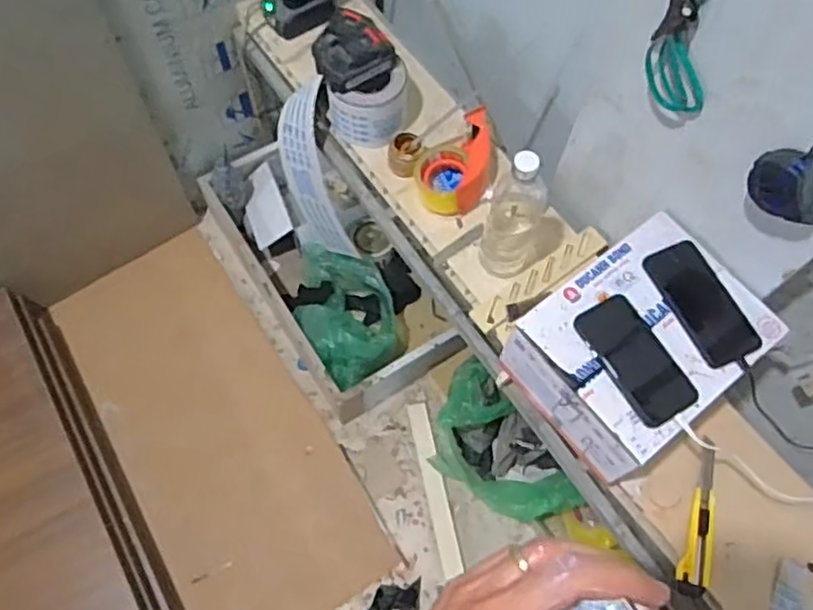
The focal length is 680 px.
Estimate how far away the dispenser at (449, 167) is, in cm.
108.3
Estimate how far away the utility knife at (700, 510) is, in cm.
90.2
